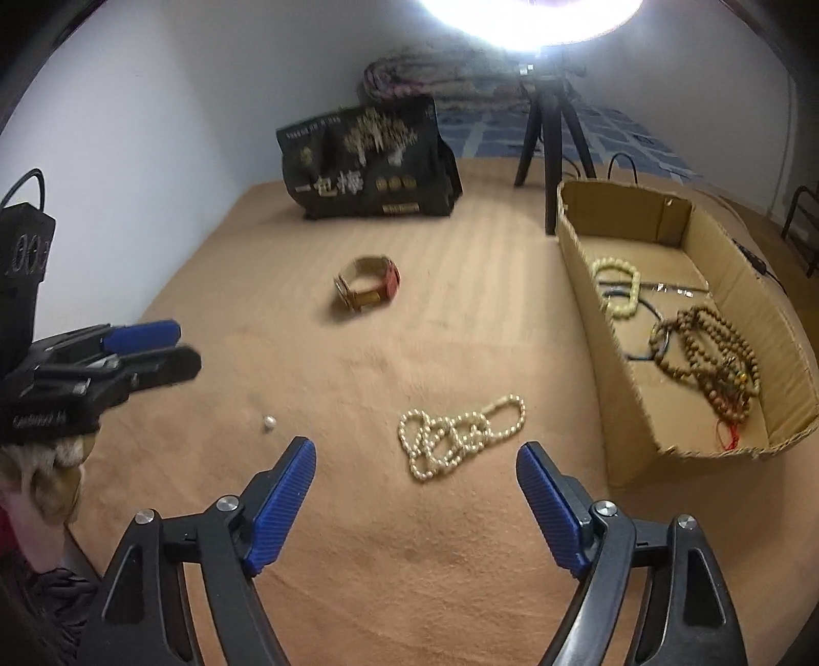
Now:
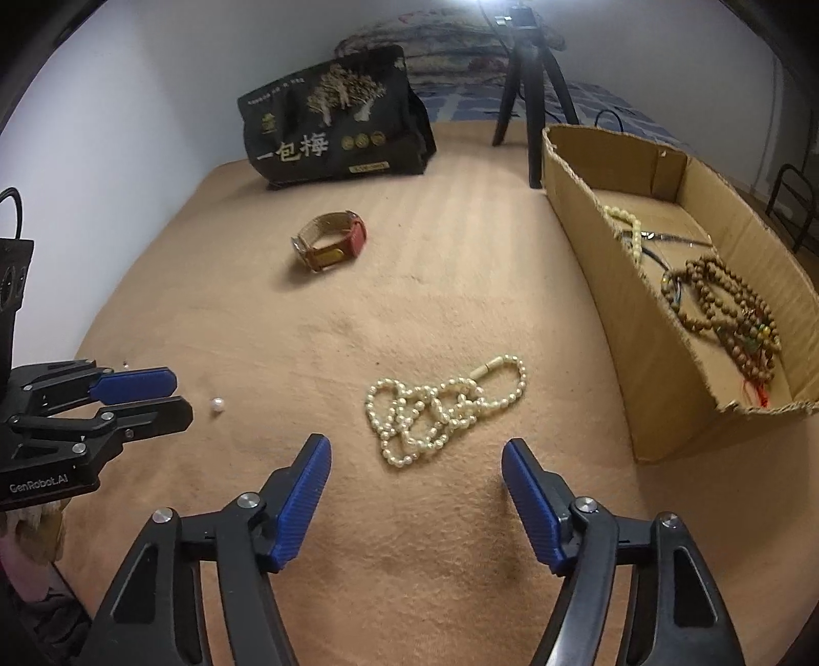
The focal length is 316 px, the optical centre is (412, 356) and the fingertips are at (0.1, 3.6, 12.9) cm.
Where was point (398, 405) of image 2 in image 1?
[424, 432]
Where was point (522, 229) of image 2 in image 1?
[534, 279]
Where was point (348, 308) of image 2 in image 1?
[384, 346]
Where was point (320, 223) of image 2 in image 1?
[358, 265]
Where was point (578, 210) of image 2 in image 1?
[578, 271]
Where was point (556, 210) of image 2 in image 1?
[565, 261]
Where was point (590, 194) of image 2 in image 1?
[587, 259]
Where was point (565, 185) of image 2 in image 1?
[571, 246]
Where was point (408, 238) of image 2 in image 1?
[436, 285]
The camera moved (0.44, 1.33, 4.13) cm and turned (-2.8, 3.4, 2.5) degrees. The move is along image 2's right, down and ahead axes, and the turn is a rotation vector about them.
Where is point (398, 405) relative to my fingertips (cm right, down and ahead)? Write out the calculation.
In image 1: (424, 432)
Lens distortion: small
Corrected for the turn = (424, 432) rotated by (2.8, -3.4, -2.5) degrees = (408, 416)
Disparity in y = 416 - 405 = 11 px
Pixels from centre = 416 - 356 = 60 px
Depth = (focal length * move down - pixels from centre * move ahead) / disparity = (316 * 1.33 - 60 * 4.13) / 11 = (420.28 - 247.8) / 11 = 172.48 / 11 = 15.7 cm
Right of the camera = (x - centre x) * depth / focal length = (398 - 412) * 15.7 / 316 = -0.7 cm
Down from the camera = (y - centre y) * depth / focal length = (405 - 356) * 15.7 / 316 = 2.4 cm
From the fingertips = (right, down, depth) - fingertips = (-0.7, 2.4, 15.7) - (0.1, 3.6, 12.9) = (-0.8, -1.2, 2.8) cm
Between the fingers? no
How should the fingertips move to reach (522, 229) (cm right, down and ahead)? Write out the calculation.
In image 1: (534, 279)
Lens distortion: too large to triangulate
Depth by eye: about 21.3 cm
Right of the camera: about 8.3 cm
Down from the camera: about -9.5 cm
From the fingertips = (right, down, depth) - fingertips = (8.3, -9.5, 21.3) - (0.1, 3.6, 12.9) = (8.2, -13.1, 8.4) cm
Between the fingers? no
